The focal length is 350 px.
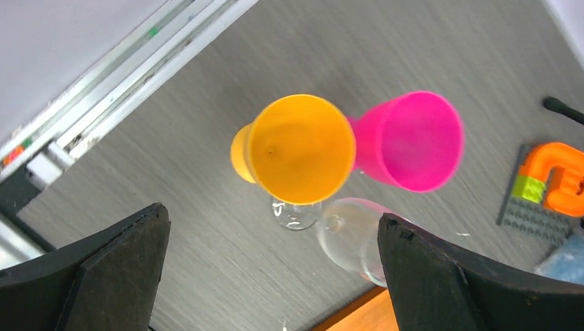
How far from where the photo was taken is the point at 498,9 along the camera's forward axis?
51.3cm

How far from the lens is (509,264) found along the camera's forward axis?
537 millimetres

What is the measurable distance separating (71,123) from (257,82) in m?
0.217

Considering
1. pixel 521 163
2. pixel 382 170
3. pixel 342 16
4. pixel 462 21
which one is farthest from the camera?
pixel 521 163

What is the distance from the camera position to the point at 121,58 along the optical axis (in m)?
0.399

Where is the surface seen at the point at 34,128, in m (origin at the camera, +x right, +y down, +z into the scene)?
(-0.299, -0.043, 0.389)

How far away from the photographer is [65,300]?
0.076 m

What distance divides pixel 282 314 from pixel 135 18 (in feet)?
1.297

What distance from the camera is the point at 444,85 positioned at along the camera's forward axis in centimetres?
49.1

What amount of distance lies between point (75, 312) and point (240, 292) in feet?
1.191

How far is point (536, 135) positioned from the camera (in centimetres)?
54.2

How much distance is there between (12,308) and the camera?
0.198 feet

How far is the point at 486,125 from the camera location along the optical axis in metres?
0.515

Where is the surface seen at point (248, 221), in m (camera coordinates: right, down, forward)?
(-0.054, 0.069, 0.420)

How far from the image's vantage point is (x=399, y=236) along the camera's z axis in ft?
0.399

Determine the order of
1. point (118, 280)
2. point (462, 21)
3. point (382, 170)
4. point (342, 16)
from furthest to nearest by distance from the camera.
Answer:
point (462, 21)
point (342, 16)
point (382, 170)
point (118, 280)

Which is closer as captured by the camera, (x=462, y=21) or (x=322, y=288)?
(x=322, y=288)

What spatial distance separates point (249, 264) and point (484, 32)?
0.462m

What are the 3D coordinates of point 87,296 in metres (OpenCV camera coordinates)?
(-0.051, 0.033, 0.084)

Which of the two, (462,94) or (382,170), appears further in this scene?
(462,94)

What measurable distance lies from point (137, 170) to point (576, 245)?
0.644 m

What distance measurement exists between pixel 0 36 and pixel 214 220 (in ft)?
0.846

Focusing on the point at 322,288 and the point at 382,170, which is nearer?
the point at 382,170
